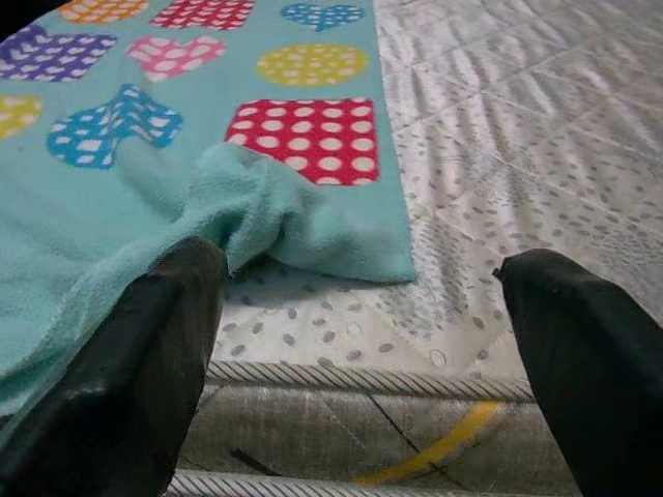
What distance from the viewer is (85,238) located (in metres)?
0.28

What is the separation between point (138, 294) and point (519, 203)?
319mm

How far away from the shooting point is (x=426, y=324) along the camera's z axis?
24.5 centimetres

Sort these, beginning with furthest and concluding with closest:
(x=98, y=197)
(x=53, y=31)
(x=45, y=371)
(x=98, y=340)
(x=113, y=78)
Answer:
(x=53, y=31) > (x=113, y=78) > (x=98, y=197) > (x=45, y=371) > (x=98, y=340)

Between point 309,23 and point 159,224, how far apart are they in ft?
1.54

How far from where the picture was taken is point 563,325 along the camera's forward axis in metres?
0.07

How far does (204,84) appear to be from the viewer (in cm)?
47.0

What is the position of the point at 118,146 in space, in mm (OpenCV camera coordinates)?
(-173, -79, 338)

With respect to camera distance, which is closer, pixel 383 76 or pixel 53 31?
pixel 383 76

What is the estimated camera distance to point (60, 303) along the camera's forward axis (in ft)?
0.78

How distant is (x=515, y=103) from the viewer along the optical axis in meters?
0.45

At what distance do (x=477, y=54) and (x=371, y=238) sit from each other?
401mm

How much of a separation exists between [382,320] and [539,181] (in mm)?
202

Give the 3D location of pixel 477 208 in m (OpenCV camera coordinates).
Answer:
(0.112, -0.028, 0.325)

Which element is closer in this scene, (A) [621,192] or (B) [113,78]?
(A) [621,192]

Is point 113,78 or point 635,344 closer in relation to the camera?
point 635,344

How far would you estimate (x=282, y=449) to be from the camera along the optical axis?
0.731ft

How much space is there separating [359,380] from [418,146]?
0.24 meters

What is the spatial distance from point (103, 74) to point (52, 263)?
0.32 m

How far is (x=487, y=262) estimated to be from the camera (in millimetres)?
285

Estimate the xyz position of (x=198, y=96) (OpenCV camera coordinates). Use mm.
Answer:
(-143, -158, 446)

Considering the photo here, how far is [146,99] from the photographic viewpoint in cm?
43.3

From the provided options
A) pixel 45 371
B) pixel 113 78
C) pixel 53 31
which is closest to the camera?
pixel 45 371
